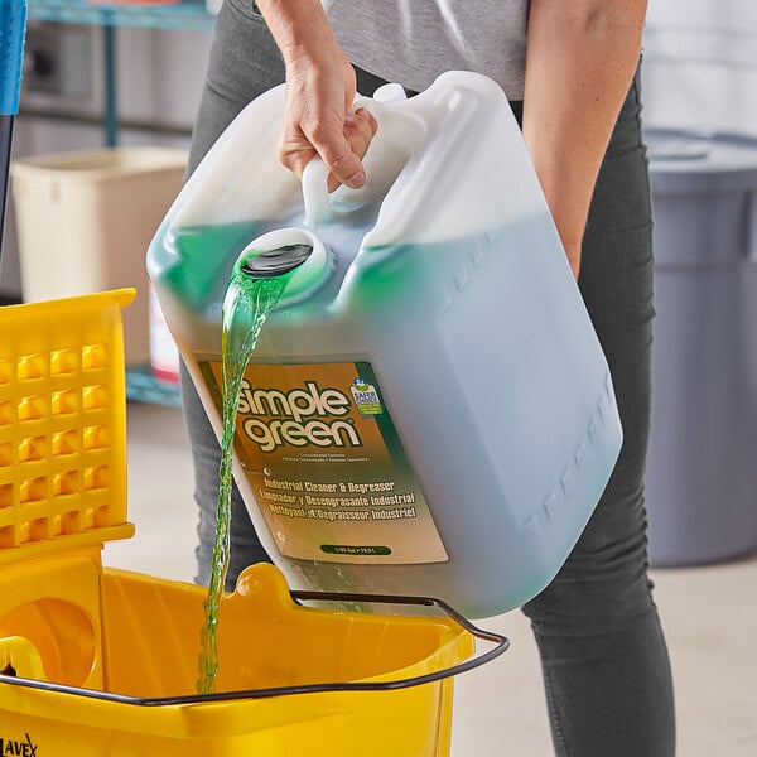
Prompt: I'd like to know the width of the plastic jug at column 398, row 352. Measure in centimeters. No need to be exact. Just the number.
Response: 26

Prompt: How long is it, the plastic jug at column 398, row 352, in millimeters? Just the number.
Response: 383

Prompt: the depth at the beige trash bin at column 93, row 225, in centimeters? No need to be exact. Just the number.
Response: 349

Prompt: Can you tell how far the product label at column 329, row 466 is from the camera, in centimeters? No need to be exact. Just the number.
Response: 160

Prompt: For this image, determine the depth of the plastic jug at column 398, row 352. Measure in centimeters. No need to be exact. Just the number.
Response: 155

